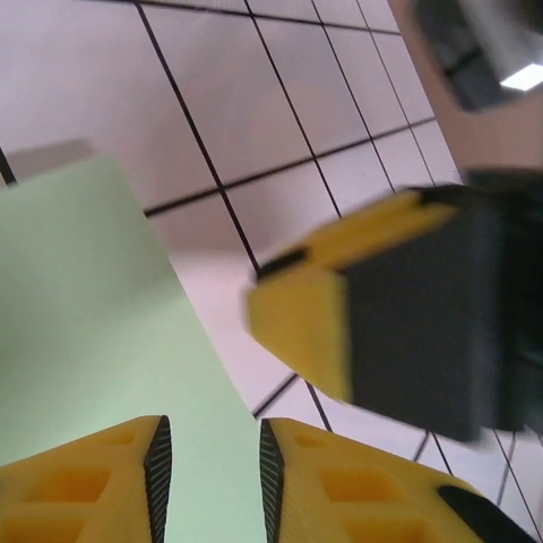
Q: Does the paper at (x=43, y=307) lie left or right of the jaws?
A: Left
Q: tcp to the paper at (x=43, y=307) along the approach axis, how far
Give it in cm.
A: 5.9 centimetres
